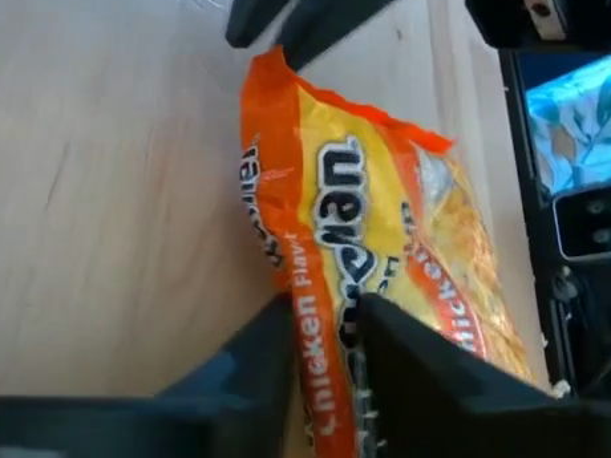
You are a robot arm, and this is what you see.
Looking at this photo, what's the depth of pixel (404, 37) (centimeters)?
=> 19.2 cm
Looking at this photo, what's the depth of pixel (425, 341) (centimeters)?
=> 7.8 cm
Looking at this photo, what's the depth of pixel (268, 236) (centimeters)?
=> 9.5 cm
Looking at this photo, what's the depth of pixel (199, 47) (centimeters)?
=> 11.2 cm
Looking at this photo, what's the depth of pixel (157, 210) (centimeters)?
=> 9.6 cm
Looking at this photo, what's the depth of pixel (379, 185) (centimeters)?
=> 10.8 cm
